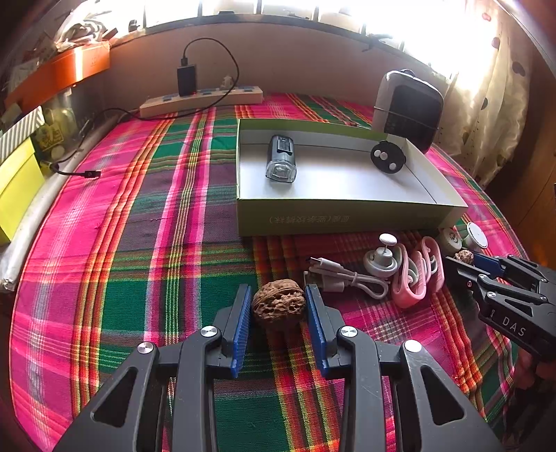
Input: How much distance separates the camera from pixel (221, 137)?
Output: Approx. 25 cm
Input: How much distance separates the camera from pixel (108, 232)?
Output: Approx. 14 cm
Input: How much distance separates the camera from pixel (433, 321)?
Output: Approx. 12 cm
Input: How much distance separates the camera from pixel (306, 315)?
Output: Approx. 11 cm
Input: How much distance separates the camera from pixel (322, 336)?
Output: Approx. 8 cm
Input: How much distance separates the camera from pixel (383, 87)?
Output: Approx. 23 cm
